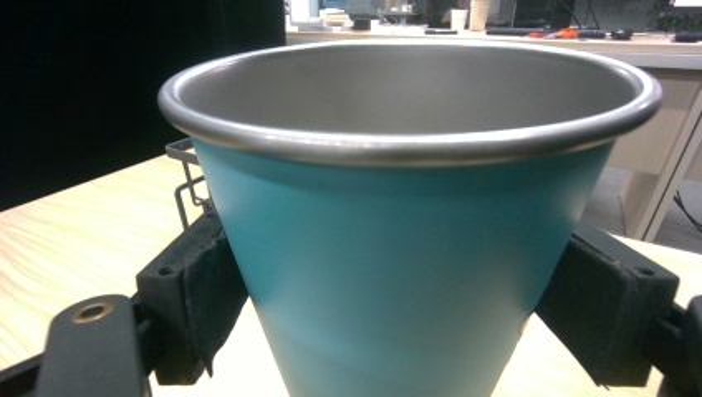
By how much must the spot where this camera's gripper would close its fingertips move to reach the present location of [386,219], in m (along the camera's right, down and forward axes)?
(-0.004, -0.004, -0.068)

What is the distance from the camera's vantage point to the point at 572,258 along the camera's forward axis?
76 millimetres

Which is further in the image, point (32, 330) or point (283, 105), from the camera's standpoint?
point (32, 330)

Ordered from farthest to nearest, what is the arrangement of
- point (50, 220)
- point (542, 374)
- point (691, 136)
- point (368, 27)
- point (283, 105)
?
1. point (368, 27)
2. point (691, 136)
3. point (50, 220)
4. point (542, 374)
5. point (283, 105)

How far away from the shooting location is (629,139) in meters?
1.241

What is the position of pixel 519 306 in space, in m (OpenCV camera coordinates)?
(0.029, 0.019, 0.062)

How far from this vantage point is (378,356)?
0.061 metres

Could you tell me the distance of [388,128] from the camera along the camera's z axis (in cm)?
12.2

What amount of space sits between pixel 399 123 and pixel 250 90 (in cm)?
5.1

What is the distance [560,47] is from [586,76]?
142.6 cm

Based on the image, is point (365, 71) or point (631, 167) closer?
point (365, 71)

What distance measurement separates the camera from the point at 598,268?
70mm

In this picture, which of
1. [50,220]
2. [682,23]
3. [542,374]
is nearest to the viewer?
[542,374]

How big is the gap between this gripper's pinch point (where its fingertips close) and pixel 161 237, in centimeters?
34.2

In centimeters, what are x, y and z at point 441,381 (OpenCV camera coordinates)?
(1.7, 3.4, 6.6)

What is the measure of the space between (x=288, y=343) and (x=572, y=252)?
2.43 inches

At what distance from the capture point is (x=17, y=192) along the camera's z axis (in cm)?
68.2

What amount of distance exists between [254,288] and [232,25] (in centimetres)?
111.1

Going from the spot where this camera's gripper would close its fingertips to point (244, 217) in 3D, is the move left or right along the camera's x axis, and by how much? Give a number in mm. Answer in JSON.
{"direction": "left", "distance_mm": 25}

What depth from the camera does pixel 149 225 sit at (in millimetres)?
401

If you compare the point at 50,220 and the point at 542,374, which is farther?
the point at 50,220

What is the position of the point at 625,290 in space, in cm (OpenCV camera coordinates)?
(5.0, 1.7, 6.5)

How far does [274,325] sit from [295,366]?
0.011 meters

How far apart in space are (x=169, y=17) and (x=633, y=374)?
1041 mm

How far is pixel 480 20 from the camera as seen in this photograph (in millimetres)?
1652

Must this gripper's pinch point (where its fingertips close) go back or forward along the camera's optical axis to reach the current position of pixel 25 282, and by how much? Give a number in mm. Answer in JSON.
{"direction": "forward", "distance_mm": 207}

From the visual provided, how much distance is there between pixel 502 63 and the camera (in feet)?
0.307
